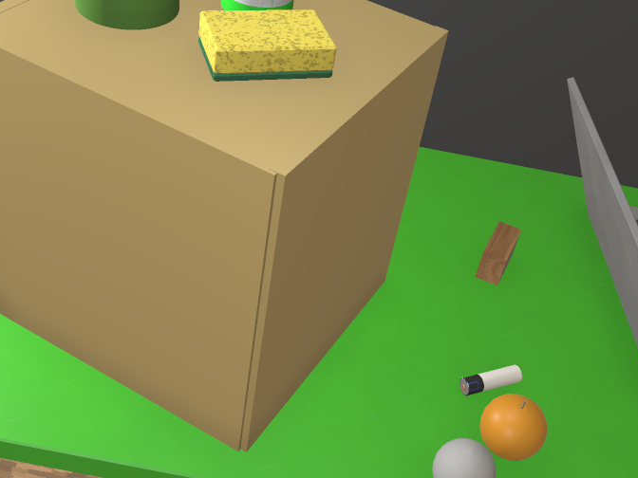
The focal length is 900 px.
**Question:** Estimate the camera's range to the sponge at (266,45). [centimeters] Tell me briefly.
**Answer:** Depth: 70.1 cm.

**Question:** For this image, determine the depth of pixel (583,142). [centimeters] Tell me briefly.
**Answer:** Depth: 106.0 cm.

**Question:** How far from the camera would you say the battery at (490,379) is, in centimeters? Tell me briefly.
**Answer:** Somewhere near 91.5 cm.

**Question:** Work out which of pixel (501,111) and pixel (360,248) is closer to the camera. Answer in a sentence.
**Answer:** Pixel (360,248) is in front.

